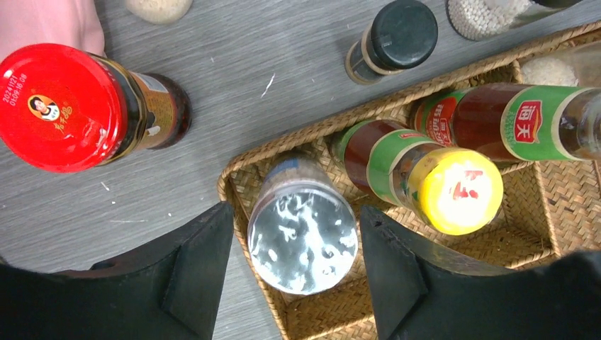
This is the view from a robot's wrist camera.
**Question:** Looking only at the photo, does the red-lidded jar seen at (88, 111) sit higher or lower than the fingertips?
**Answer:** In the photo, the red-lidded jar seen at (88, 111) appears higher than the fingertips.

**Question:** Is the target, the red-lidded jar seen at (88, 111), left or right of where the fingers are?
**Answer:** I'd say left.

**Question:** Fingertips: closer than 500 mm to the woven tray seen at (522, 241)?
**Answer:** Yes

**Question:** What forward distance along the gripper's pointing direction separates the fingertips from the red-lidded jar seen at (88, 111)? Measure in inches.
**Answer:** 1.6 in in the pointing direction.

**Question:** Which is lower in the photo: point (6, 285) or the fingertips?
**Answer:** Point (6, 285) is lower in the photo.

